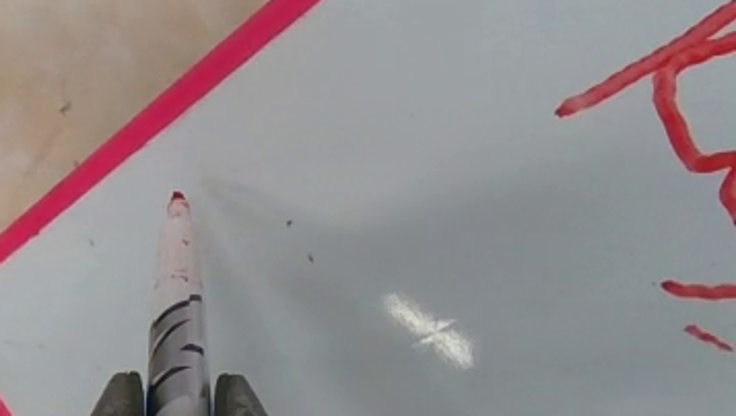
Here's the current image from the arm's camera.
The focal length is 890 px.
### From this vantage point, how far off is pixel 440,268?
I'd estimate 17.8 centimeters.

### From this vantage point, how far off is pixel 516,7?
I'd estimate 15.6 centimeters.

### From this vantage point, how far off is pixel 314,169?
I'd estimate 18.1 centimeters.

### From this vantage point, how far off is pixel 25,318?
I'd estimate 22.9 centimeters.

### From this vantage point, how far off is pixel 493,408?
I'd estimate 18.4 centimeters.

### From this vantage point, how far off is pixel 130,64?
I'd estimate 29.0 centimeters.

